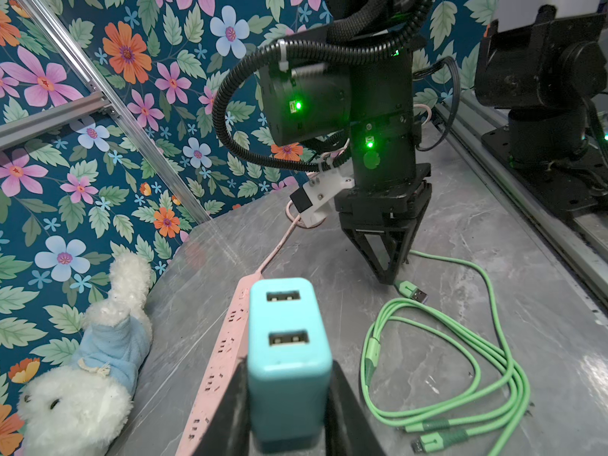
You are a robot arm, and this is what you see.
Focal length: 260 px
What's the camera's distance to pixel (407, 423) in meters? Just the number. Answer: 0.21
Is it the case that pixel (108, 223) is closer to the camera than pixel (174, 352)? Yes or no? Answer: no
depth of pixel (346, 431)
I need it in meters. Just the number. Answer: 0.06
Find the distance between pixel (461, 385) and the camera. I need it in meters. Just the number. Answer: 0.21
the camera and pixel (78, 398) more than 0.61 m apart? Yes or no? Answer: no
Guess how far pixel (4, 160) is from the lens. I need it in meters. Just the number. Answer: 0.45
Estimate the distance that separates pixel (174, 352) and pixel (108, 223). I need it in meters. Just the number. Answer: 0.36
